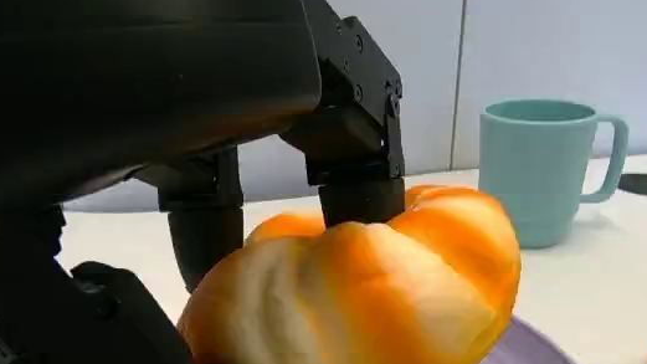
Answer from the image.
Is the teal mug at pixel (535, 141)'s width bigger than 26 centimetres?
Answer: No.
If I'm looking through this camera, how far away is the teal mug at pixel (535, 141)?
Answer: 31.5 centimetres.
